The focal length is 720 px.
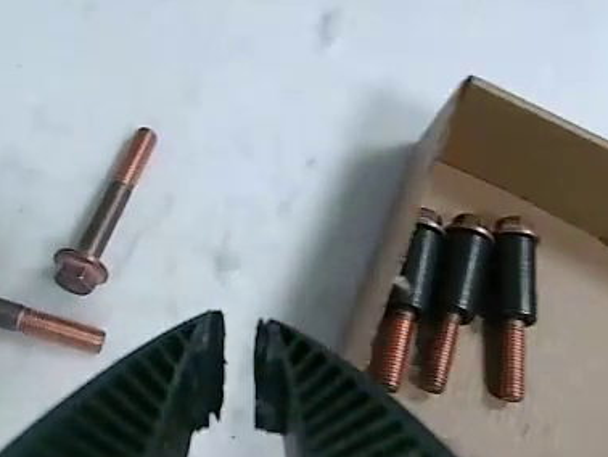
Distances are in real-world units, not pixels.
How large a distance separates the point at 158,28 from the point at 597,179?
19.2cm

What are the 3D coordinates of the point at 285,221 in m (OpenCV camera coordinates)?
(-0.007, -0.003, 0.285)

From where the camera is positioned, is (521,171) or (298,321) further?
(521,171)

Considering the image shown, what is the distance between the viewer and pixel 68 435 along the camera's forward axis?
96mm

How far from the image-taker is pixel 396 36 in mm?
345

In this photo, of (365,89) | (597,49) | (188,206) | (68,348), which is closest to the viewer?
(68,348)

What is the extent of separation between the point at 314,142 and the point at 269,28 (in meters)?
0.062

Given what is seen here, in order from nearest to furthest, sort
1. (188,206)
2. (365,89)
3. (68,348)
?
1. (68,348)
2. (188,206)
3. (365,89)

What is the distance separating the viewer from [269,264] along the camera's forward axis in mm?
275

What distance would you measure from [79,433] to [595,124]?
12.50 inches

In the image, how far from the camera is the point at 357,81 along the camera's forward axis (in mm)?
327

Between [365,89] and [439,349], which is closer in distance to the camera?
[439,349]

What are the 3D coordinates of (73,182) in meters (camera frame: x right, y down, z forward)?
(-0.087, -0.017, 0.268)

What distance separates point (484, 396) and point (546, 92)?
6.28 inches

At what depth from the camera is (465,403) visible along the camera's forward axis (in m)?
0.269

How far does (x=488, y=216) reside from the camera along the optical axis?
1.010 feet

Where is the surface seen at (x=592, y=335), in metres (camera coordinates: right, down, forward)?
(0.115, 0.043, 0.297)

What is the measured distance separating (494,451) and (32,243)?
18.0cm

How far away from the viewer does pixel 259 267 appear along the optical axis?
0.897ft

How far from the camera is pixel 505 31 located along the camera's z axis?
0.367 m

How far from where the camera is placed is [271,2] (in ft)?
1.096

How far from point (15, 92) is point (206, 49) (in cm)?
8.2
